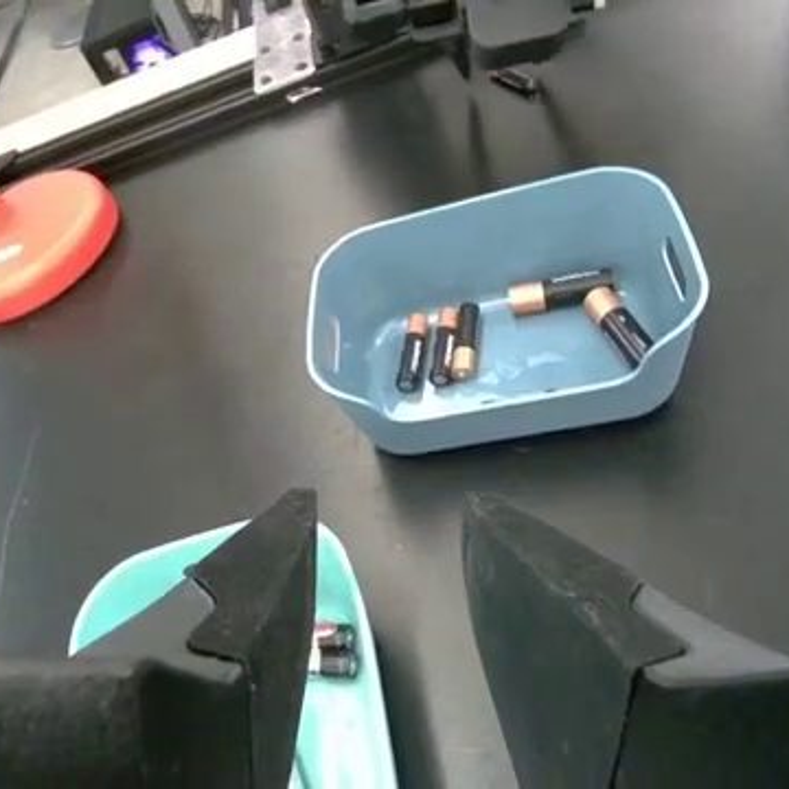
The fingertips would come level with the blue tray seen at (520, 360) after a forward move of 220 millimetres.
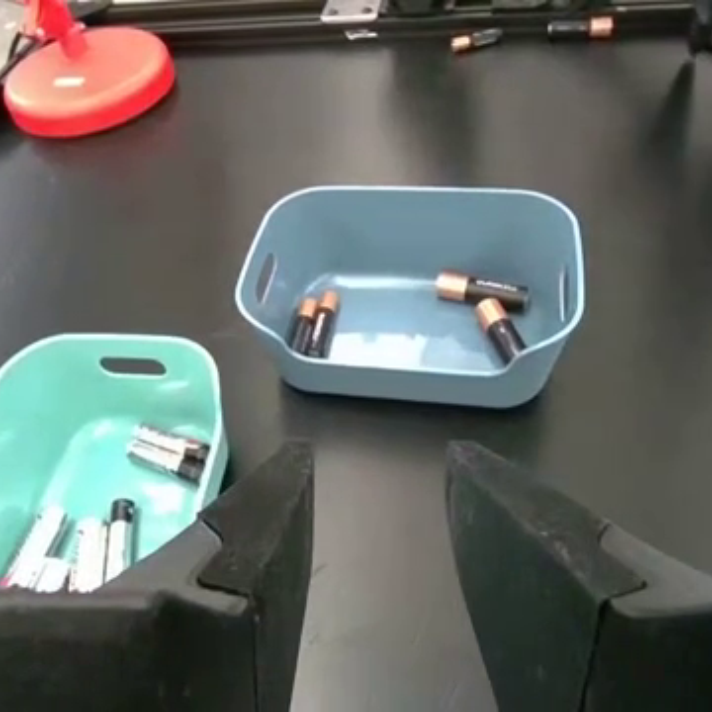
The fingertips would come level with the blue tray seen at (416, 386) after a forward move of 186 millimetres.
